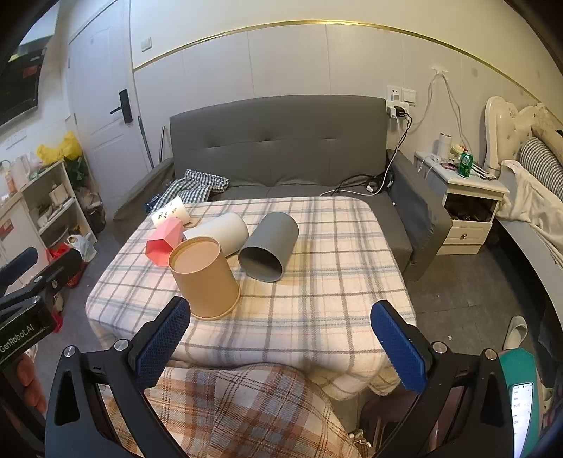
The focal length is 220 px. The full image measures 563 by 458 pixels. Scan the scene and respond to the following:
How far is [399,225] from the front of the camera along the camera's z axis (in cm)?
75.6

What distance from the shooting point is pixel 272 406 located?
0.526ft

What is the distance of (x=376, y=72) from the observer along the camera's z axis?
30.83 inches

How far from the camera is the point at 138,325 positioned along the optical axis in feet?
0.867

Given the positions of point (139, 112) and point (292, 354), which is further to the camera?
point (139, 112)

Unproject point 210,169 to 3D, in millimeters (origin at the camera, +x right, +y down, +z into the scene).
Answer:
(-388, -363, 1099)

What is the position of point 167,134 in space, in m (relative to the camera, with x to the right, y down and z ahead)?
(-0.716, -0.643, 1.121)

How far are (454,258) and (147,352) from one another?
1368mm

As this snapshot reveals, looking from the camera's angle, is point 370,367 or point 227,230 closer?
point 370,367

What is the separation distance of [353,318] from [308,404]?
0.131 meters

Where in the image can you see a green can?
(466, 164)

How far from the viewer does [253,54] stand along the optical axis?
2.663ft

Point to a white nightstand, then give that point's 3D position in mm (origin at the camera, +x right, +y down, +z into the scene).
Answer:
(465, 204), at (1063, -184, 913)

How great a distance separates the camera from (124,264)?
382 millimetres

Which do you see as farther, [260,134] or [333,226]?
[260,134]

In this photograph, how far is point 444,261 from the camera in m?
0.945

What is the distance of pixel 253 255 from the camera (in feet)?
1.147

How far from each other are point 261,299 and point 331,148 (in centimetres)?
86.9

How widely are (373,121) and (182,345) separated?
108.5 centimetres
